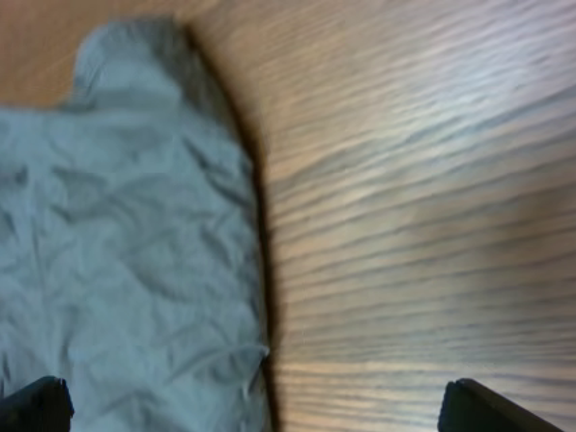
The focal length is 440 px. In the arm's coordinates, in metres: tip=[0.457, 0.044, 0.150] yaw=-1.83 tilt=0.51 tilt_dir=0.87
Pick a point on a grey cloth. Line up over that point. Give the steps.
Grey cloth: at (84, 200)
Spot straight below the gripper: (390, 250)
Offset right in the image ~ -0.166 m
Offset up in the image ~ 0.021 m
Image right, in the arm's axes = (cos(yaw), sin(yaw)) = (cos(-1.83), sin(-1.83)) = (-0.256, -0.967)
Image up, in the arm's axes = (-sin(yaw), cos(yaw)) = (0.967, -0.256)
Move = offset right * image right + offset up * image up = -0.166 * (-0.256, -0.967) + 0.021 * (0.967, -0.256) = (0.063, 0.155) m
Target = tip + move = (0.457, 0.044) + (0.063, 0.155) = (0.520, 0.199) m
Length of the move = sqrt(0.063**2 + 0.155**2) = 0.167 m
Lined up already (within 0.02 m)? 0.167 >= 0.02, so no
